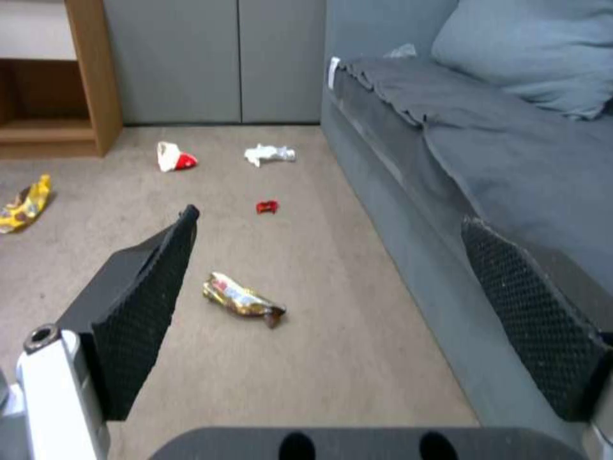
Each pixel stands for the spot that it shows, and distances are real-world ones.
How far is the spot at <17, 216> away from the spot at <534, 225>? Use a full sentence.
The vector from the spot at <17, 216> to the spot at <534, 225> has a length of 116.7 centimetres.

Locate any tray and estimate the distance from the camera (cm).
I'd need a view that shows the tray, and this one doesn't.

Farther one, the spot at <31, 213> or the spot at <89, 167>? Use a full sentence.
Seen from the camera, of the spot at <31, 213> and the spot at <89, 167> the further one is the spot at <89, 167>.

How far is it from the can at <178, 205> over to the spot at <242, 155>? Tell me briefly.
I can't spot any can.

